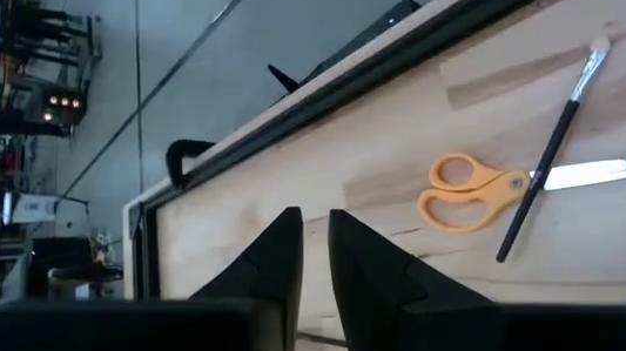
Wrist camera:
Cutting the photo along a vertical line between the scissors and the thin black paintbrush, which half, right or left, would the thin black paintbrush end up in?
A: left
B: right
B
Sliding the scissors straight sideways in the image until it meets the thin black paintbrush, which direction would it travel: right or left?
A: right
B: left
A
